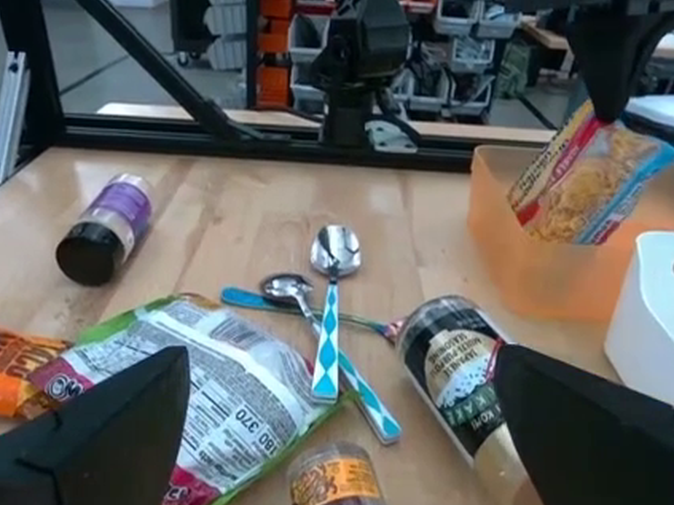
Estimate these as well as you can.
Operator: If the packet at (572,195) were moved to the right, would it end up farther from the gripper?
Options: No | Yes
Robot: Yes
Operator: In the image, should the orange bin at (555,279) move up or down to reach the packet?
Options: up | down
Robot: up
Operator: As seen in the frame, on which horizontal side of the orange bin at (555,279) are the fingertips?
Options: right | left
Robot: left
Operator: In the direction the gripper is pointing, would moving 59 centimetres take the fingertips beyond the packet?
Options: No | Yes
Robot: Yes
